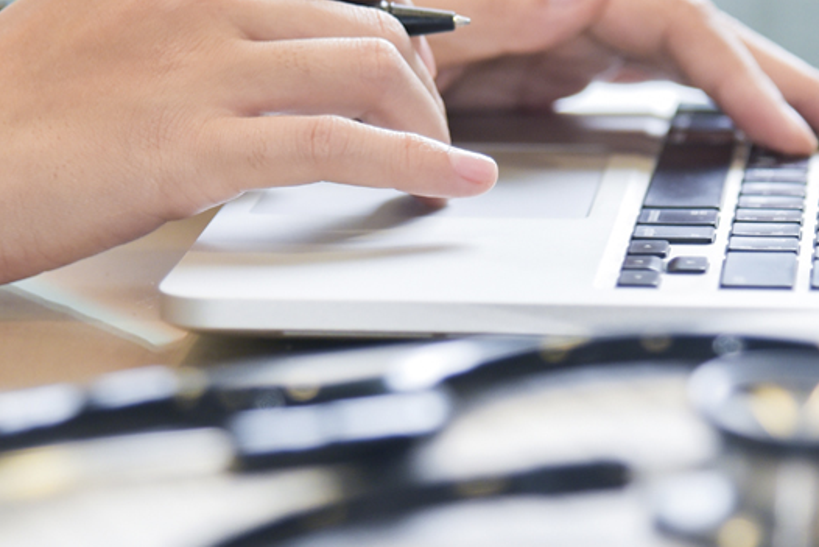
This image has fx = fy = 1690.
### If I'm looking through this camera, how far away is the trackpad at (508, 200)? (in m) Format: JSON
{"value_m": 0.363}

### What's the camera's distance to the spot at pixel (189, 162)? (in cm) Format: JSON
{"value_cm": 33.5}

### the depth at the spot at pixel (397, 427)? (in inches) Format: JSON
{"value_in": 8.6}

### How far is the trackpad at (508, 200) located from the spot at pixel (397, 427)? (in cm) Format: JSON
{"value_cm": 15.0}

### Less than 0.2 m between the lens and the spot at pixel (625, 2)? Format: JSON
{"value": false}

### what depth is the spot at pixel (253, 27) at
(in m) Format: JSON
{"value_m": 0.358}

